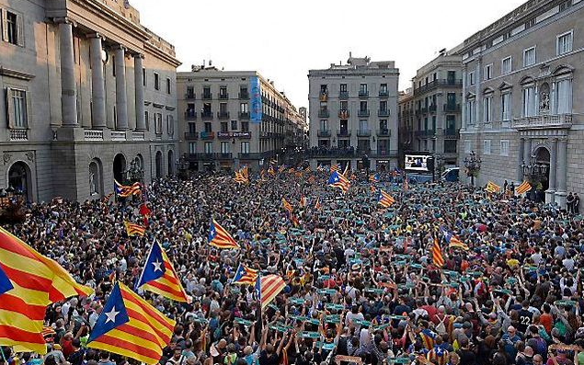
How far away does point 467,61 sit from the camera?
42.4 m

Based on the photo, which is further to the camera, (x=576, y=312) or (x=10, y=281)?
(x=576, y=312)

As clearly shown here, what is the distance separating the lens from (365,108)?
58794 millimetres

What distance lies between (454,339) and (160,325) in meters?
5.51

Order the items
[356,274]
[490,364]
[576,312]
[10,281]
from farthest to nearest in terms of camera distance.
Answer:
1. [356,274]
2. [576,312]
3. [490,364]
4. [10,281]

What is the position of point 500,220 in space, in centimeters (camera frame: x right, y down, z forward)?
(1004, 177, 2010)

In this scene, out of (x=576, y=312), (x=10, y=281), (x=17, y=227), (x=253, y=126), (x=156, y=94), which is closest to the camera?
(x=10, y=281)

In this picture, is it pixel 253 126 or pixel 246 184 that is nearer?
pixel 246 184

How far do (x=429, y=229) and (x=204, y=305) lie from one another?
449 inches

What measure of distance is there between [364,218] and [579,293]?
40.2 ft

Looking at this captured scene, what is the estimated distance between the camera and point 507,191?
30606 millimetres

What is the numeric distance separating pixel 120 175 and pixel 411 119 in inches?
1666

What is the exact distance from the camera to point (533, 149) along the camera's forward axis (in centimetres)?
3014

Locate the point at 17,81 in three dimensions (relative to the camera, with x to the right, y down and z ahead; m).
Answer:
(-16.67, -6.30, 27.12)

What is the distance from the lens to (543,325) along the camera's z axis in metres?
8.80

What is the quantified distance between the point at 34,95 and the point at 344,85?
128 ft

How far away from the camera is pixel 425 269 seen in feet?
44.8

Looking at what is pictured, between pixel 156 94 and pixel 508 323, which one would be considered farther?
pixel 156 94

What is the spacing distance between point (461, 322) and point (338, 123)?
5201cm

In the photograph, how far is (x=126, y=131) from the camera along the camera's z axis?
1513 inches

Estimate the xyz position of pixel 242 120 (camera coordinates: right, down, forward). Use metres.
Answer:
(-6.56, -8.55, 58.58)

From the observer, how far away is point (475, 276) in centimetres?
1298

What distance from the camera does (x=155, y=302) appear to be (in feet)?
38.1
